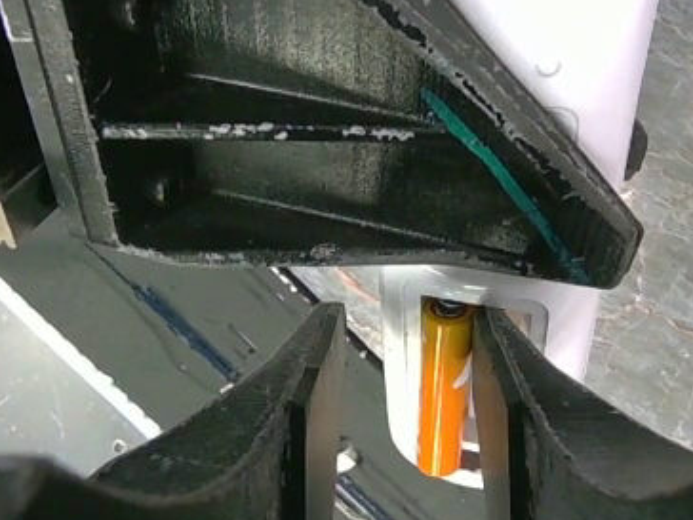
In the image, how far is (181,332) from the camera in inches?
13.69

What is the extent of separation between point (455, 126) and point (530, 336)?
0.051 metres

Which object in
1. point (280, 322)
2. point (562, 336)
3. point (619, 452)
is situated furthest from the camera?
point (280, 322)

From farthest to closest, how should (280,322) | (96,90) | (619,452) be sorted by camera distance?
(280,322) > (96,90) > (619,452)

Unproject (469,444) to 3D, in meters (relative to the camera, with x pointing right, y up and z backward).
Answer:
(0.027, -0.040, -0.162)

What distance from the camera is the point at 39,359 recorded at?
38.7 centimetres

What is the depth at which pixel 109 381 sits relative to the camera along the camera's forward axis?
0.377 m

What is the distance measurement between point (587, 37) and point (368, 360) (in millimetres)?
235

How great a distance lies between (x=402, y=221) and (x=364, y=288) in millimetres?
189

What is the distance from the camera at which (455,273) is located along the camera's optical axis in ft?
0.444

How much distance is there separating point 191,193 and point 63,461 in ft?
1.098

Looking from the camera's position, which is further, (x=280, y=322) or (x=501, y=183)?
(x=280, y=322)

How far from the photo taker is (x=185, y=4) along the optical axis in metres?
0.104

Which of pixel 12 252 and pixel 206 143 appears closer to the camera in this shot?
pixel 206 143

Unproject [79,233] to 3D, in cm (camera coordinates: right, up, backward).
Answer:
(-4.1, 0.4, -11.9)

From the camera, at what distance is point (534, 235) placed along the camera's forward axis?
0.113 meters

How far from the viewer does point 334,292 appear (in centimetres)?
31.3

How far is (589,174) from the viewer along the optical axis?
10.5cm

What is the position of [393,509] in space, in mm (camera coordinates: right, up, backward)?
(22, -116, -351)

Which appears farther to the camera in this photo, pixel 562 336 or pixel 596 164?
pixel 562 336

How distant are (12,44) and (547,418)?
3.22 inches

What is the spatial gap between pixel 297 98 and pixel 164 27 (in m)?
0.021

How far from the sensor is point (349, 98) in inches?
4.21
